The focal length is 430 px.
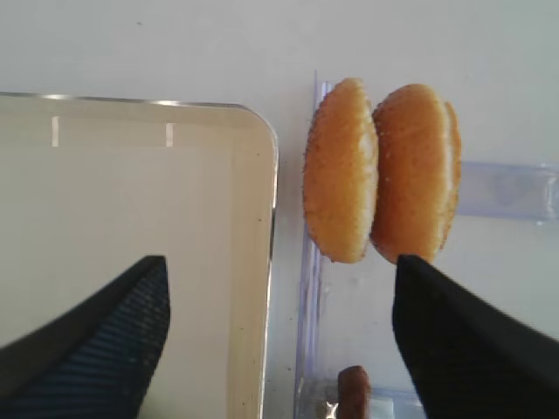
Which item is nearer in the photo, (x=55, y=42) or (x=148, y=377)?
(x=148, y=377)

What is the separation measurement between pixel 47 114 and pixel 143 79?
0.232 ft

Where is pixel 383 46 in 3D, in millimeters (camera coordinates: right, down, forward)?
(65, -96, 275)

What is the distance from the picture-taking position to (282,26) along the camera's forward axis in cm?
28.0

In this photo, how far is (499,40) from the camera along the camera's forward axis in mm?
267

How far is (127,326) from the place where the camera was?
94mm

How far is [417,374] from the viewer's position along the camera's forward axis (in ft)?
0.348

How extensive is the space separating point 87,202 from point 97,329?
0.765 ft

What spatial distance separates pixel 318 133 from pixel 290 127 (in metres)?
0.093

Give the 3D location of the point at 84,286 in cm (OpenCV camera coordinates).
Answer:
(-13.4, 6.1, 29.1)

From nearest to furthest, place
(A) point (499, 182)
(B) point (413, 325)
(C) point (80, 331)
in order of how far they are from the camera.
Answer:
1. (C) point (80, 331)
2. (B) point (413, 325)
3. (A) point (499, 182)

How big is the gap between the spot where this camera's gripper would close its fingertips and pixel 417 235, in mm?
86

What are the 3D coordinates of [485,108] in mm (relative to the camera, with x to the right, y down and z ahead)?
(127, -55, 268)

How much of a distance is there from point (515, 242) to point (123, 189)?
25.5 centimetres

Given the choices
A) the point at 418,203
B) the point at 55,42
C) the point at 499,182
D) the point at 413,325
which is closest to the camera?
the point at 413,325

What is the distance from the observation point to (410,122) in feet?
0.618

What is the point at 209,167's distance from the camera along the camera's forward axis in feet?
0.935

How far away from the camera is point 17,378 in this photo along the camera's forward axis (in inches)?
2.46

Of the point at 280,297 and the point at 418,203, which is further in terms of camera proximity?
the point at 280,297

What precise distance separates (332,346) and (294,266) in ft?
0.188

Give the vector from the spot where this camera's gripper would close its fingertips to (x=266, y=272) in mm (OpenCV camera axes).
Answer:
(-10, 26, 160)

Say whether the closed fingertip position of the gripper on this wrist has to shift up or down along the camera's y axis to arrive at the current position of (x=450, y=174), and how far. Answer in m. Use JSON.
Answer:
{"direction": "up", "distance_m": 0.034}

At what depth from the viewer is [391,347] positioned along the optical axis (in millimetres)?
274

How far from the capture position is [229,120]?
0.283m

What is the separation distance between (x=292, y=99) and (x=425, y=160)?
0.124m

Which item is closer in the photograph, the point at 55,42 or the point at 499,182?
the point at 499,182

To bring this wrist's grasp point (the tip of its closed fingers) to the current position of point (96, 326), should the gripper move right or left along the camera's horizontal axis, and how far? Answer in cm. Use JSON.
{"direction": "left", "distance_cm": 3.4}
